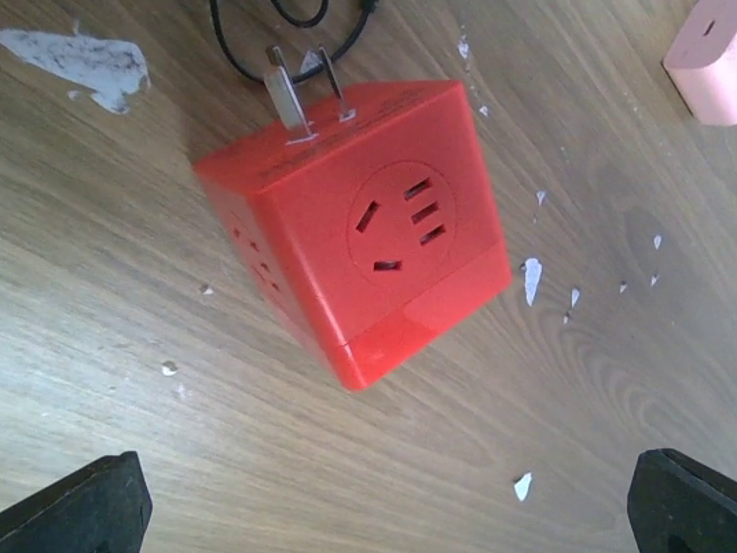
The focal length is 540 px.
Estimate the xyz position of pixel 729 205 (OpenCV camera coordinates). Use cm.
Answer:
(21.1, -4.1, 30.9)

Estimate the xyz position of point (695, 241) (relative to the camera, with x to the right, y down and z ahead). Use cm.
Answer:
(18.6, -2.0, 30.1)

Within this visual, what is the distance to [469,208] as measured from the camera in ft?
0.45

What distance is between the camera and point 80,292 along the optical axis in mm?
154

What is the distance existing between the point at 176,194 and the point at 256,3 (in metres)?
0.06

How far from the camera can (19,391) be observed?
15.3 centimetres

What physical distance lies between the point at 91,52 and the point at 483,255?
11.3 centimetres

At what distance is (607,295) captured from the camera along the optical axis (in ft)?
0.90

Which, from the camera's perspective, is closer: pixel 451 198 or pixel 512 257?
pixel 451 198

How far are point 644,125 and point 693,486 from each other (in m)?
0.22

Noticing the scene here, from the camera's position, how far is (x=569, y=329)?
0.876 feet

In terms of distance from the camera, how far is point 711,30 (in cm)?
23.3

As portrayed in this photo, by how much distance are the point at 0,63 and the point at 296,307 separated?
91 millimetres

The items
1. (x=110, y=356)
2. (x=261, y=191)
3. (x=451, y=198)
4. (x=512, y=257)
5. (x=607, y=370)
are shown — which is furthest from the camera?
(x=607, y=370)

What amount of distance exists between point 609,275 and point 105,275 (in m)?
0.23

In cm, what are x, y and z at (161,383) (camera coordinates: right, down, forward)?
(-6.6, 3.4, 17.3)

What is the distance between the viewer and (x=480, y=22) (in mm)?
193

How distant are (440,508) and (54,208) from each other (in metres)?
0.21

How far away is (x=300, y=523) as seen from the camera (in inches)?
8.52

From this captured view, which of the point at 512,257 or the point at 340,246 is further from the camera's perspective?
the point at 512,257

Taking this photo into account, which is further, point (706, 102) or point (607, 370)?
point (607, 370)

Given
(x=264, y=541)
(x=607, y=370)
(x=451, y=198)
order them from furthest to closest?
(x=607, y=370) → (x=264, y=541) → (x=451, y=198)

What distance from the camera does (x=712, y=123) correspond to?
0.26 meters
